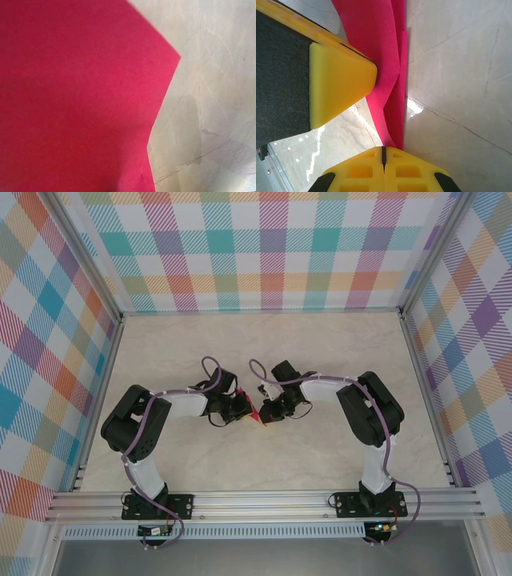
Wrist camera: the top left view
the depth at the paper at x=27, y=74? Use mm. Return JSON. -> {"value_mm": 58}
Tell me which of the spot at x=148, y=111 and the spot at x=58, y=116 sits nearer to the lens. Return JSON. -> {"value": "spot at x=58, y=116"}
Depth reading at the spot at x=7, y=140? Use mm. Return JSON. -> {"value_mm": 59}
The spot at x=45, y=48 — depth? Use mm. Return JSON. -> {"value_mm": 59}
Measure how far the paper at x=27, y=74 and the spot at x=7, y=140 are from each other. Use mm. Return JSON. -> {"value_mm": 16}
